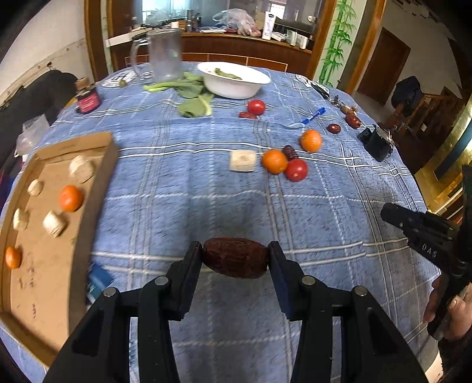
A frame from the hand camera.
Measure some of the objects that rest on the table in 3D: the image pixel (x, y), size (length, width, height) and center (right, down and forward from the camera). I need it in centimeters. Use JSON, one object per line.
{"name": "red cherry tomato", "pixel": [296, 169], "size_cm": [2.7, 2.3, 2.2], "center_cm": [7.6, -2.5, 22.2]}

